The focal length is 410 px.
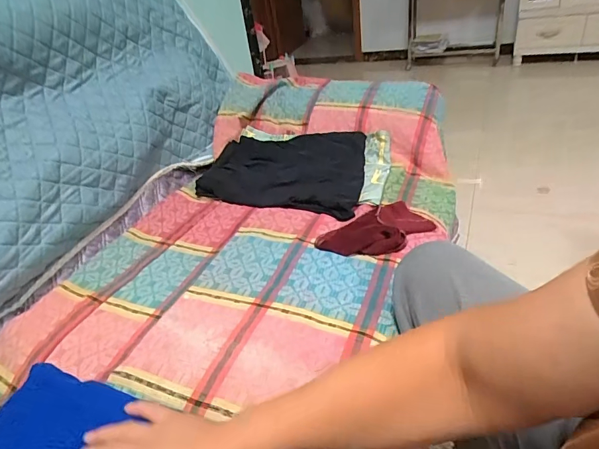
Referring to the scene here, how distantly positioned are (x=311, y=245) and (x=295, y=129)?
458 millimetres

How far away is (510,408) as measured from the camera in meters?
0.303

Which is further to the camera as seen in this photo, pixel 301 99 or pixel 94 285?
pixel 301 99

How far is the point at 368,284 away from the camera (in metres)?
0.661

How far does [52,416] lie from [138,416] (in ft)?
0.347

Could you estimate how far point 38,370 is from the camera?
52.4 cm

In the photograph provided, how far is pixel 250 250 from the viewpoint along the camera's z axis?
2.449 feet

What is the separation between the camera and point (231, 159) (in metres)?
1.008

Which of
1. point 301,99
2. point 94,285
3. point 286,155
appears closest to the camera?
point 94,285

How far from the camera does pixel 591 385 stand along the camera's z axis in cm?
25.5

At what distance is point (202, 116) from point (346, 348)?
75.0cm

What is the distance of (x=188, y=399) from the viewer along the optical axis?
51.5 centimetres

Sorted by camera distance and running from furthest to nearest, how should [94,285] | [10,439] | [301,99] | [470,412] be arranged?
[301,99], [94,285], [10,439], [470,412]

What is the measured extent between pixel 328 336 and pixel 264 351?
0.093 m

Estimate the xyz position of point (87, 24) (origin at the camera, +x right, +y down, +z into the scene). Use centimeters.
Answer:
(-44.0, -41.4, 85.4)

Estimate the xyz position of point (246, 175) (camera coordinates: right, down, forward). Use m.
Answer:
(-0.118, -0.111, 0.922)

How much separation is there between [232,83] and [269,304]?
30.19 inches

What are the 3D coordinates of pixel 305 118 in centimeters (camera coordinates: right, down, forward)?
(1.6, -27.5, 107.3)

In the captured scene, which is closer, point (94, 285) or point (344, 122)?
point (94, 285)

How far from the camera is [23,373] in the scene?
1.940ft

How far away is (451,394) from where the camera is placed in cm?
32.9

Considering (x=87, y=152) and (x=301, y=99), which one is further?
(x=301, y=99)

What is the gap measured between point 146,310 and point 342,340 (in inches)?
12.32
